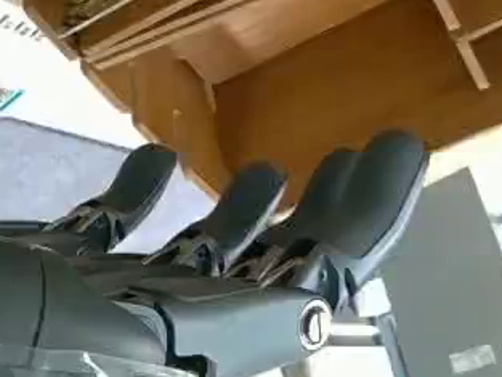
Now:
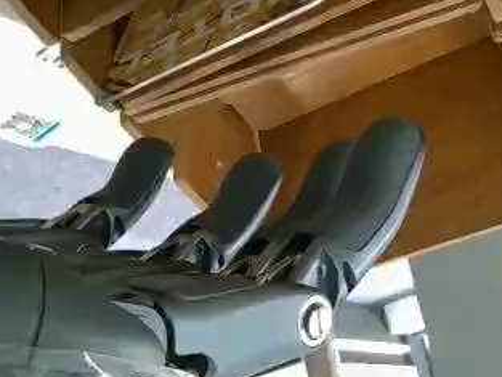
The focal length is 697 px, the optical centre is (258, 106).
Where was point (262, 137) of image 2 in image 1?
[215, 92]
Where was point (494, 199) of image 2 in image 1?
[425, 129]
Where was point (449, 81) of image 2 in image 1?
[383, 27]
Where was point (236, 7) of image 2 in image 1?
out of view
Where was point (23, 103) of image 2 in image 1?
out of view
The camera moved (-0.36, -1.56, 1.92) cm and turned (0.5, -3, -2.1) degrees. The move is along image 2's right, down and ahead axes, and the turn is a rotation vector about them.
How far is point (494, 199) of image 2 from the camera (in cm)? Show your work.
Match in image 1: (425, 129)
Lens distortion: small
Corrected for the turn = (425, 129) rotated by (-0.5, 3, 2.1) degrees = (463, 142)
Parallax in y = 142 − 199 = -57 px
Pixels from centre = 142 − 106 = 36 px
Depth = (focal length × move down − pixels from centre × move ahead) / parallax = (697 × (-1.56) − 36 × 1.92) / (-57) = (-1087.32 − 69.12) / (-57) = -1156.44 / (-57) = 20.3 cm
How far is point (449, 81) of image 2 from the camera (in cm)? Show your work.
Match in image 1: (383, 27)
Lens distortion: small
Corrected for the turn = (383, 27) rotated by (-0.5, 3, 2.1) degrees = (424, 38)
Parallax in y = 38 − 81 = -43 px
Pixels from centre = 38 − 106 = -68 px
Depth = (focal length × move down − pixels from centre × move ahead) / parallax = (697 × (-1.56) − (-68) × 1.92) / (-43) = (-1087.32 − (-130.56)) / (-43) = -956.76 / (-43) = 22.3 cm
